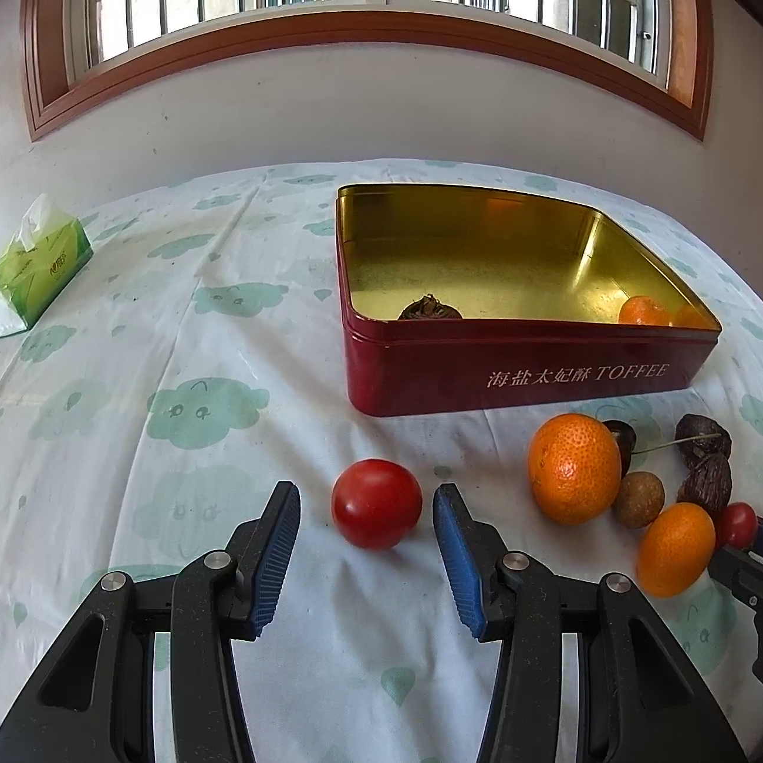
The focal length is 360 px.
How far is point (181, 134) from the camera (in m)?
0.48
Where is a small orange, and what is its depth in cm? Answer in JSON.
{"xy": [644, 311], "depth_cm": 17.6}
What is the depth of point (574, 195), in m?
0.42
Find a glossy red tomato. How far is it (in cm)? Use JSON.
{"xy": [377, 496], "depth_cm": 11.1}
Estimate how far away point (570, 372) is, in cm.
15.0
